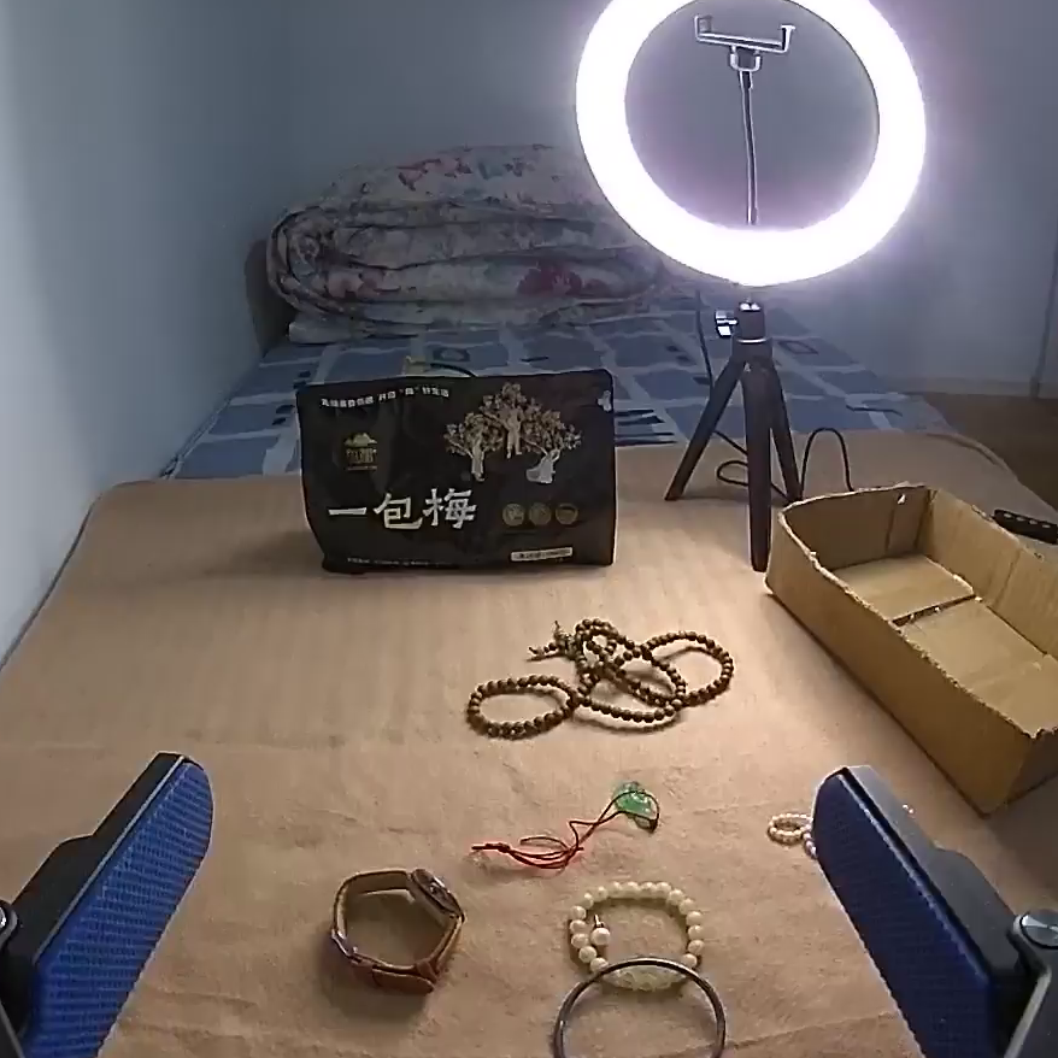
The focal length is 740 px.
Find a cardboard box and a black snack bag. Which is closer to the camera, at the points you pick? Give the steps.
Cardboard box: pixel (994, 658), depth ≈ 42.8 cm
Black snack bag: pixel (418, 472), depth ≈ 54.8 cm
Depths: 42.8 < 54.8
Answer: cardboard box
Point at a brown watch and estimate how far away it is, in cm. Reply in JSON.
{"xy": [405, 979], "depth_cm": 27.4}
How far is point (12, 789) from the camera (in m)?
0.368
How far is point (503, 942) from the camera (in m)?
0.302
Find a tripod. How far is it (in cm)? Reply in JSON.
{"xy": [753, 364], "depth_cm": 54.2}
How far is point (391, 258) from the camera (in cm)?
118.9
